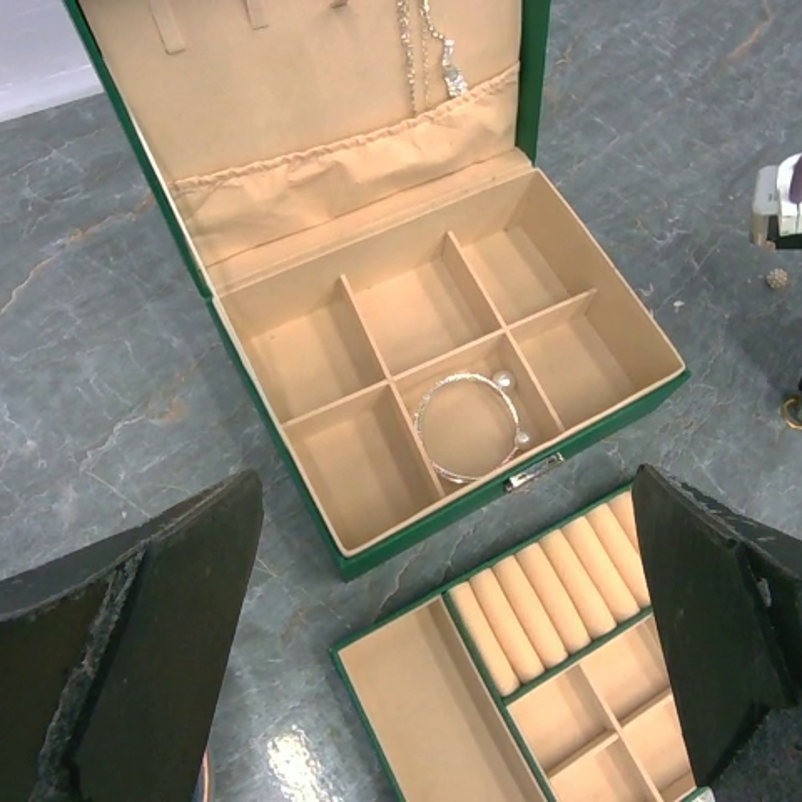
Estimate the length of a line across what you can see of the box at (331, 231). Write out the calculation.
Real size: about 23.1 cm
Edges: (201, 292), (534, 138)
Size in pixels = sqrt((534 - 201)^2 + (292 - 138)^2) = 367 px
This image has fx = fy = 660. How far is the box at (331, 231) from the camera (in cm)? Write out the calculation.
Depth = focal length * real size / size in pixels = 660 * 23.1 / 367 = 41.5 cm
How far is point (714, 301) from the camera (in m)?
0.478
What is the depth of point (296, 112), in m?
0.339
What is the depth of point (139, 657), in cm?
9.2
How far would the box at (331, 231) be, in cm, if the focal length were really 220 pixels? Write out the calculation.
Depth = focal length * real size / size in pixels = 220 * 23.1 / 367 = 13.8 cm
